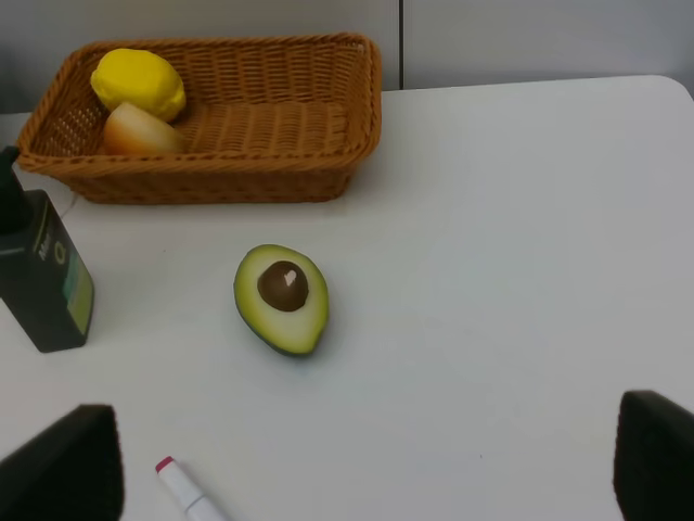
A vertical partition drawn in the image halfway between the dark grey bottle located at (43, 277) and the halved avocado splits the picture in two. Which part holds the halved avocado: left or right? Answer: right
In the camera image, which way should you move to go from the dark grey bottle located at (43, 277) toward the halved avocado, left or right? Answer: right
Someone sharing the camera's viewpoint is told to glance toward the tan basket located at (218, 179). With 12 o'clock straight ahead, should they glance nearer 3 o'clock or 9 o'clock? Answer: 9 o'clock
Which half of the photo, left or right, would you crop off to get rid of the part of the tan basket located at (218, 179)? Answer: left
